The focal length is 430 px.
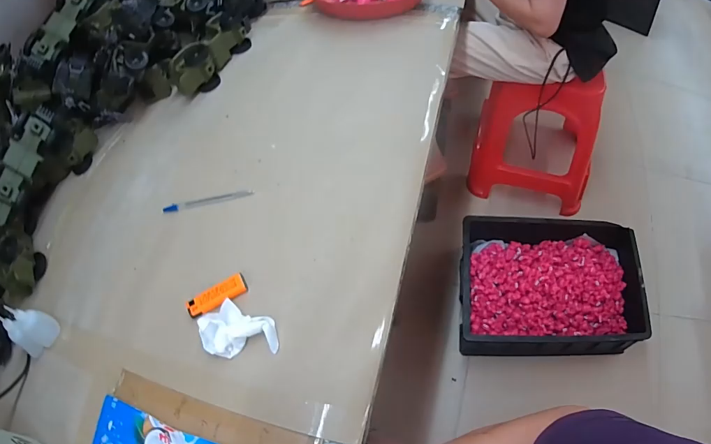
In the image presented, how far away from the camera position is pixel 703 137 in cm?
153.4

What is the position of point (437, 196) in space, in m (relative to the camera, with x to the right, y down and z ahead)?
(0.285, -0.089, 1.476)

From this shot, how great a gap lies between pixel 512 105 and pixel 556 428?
3.076 ft

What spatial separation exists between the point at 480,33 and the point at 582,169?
1.863ft

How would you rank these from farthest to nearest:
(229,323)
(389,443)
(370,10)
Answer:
(389,443), (370,10), (229,323)

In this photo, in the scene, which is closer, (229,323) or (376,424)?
(229,323)

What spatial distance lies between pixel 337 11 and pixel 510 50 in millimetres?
421

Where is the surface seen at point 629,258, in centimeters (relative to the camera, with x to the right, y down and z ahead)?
(81.4, 10.3, 109.5)

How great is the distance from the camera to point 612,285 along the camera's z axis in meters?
1.087

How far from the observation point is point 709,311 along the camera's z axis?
3.611 feet

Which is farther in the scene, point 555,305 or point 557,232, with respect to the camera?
point 557,232

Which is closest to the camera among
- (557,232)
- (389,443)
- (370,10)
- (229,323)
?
(229,323)

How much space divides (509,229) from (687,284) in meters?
0.720

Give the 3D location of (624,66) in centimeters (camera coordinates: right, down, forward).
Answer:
(151.8, -92.4, 199.7)

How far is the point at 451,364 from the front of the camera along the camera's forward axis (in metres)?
1.134

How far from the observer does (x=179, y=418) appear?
42.9 cm

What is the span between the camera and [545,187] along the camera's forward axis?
49.81 inches

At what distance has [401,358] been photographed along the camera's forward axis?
1.152m

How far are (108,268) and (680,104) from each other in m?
2.530

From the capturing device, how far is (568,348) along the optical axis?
1009mm

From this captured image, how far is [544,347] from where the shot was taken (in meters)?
1.024

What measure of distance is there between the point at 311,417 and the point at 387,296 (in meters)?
0.162

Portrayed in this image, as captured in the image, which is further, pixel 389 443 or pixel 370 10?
pixel 389 443
